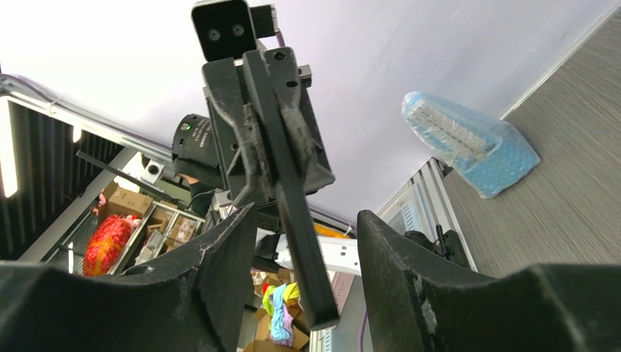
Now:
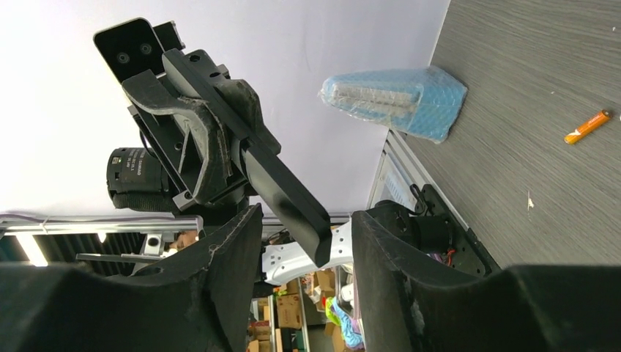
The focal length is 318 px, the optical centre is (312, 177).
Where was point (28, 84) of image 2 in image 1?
out of view
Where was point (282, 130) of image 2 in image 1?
[330, 118]
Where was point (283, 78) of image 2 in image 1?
[358, 70]
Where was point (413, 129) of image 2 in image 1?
[470, 175]
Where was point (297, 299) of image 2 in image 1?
hidden
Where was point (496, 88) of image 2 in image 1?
[576, 174]
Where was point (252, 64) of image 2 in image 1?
[337, 42]
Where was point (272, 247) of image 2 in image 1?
hidden
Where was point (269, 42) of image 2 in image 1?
[364, 29]
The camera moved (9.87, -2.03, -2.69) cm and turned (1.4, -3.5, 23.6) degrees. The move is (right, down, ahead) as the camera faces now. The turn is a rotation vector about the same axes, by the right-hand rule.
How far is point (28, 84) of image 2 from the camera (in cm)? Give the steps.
Same point in image 1: out of view, so can't triangulate
Depth by eye ~ 58.0 cm
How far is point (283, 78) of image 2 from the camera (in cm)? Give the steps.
Same point in image 1: (358, 70)
Lens distortion: small
Without the rotation = (358, 70) rotated by (-1.4, 3.5, -23.6) degrees = (332, 64)
Disparity in x = 332 - 283 = 49 px
Pixels from centre = 332 - 312 = 20 px
Depth = (focal length * move right - pixels from centre * move ahead) / disparity = (318 * 9.87 - 20 * (-2.69)) / 49 = (3138.66 - (-53.8)) / 49 = 3192.46 / 49 = 65.2 cm
